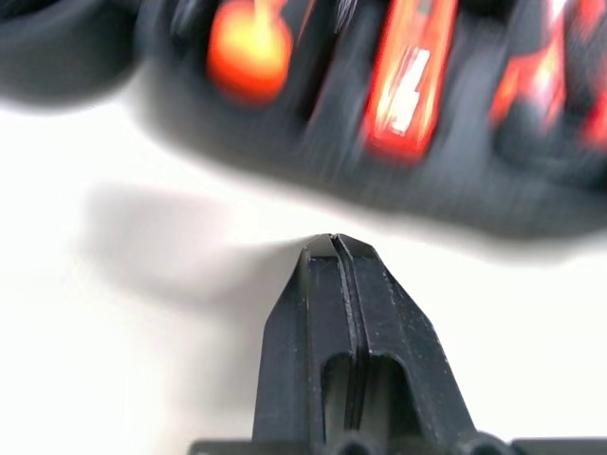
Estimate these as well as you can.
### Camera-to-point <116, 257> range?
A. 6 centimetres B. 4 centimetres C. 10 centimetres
C

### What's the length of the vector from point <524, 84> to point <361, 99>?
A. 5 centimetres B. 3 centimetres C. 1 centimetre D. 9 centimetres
A

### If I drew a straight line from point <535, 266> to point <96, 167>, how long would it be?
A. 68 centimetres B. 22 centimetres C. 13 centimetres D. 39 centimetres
C

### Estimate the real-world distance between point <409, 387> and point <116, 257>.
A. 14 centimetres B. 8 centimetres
B

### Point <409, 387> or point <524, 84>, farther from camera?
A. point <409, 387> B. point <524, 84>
B

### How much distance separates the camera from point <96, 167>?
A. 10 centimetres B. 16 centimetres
A

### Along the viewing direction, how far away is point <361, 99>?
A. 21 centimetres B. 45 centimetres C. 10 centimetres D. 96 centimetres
C

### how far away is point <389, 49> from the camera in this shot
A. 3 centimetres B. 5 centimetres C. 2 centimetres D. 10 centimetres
D

